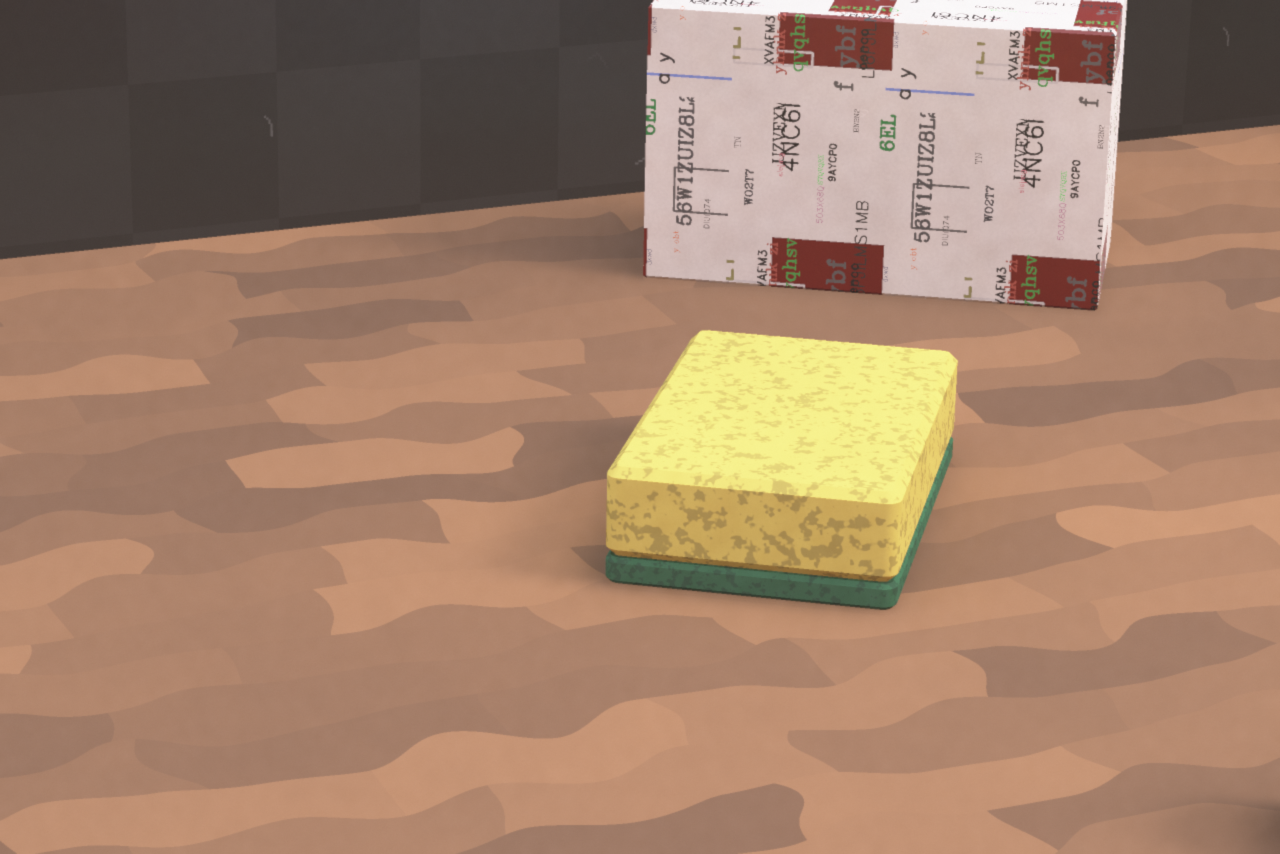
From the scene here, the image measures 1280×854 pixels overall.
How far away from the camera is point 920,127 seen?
92.2 cm

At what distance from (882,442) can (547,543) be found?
0.08 metres

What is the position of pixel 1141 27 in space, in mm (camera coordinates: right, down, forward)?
(173, -138, 1213)

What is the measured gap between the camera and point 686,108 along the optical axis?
36.70 inches

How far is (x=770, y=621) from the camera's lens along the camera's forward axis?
0.73 meters

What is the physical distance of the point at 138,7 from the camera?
3.497 feet

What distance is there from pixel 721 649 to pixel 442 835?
0.10m

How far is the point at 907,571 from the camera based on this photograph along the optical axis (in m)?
0.76

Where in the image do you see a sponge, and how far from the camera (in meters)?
[783,470], 0.742 meters

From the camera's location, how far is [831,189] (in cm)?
93.2

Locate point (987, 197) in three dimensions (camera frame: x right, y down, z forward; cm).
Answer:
(9.1, -6.0, 92.5)

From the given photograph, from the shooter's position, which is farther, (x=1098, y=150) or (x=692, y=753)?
(x=1098, y=150)

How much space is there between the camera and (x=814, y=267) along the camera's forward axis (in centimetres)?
94.1

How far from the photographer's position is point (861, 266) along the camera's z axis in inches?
36.94

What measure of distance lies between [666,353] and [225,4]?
0.830 feet

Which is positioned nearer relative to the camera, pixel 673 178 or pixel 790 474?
pixel 790 474

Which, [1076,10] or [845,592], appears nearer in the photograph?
[845,592]

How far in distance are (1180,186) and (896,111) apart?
0.504 ft
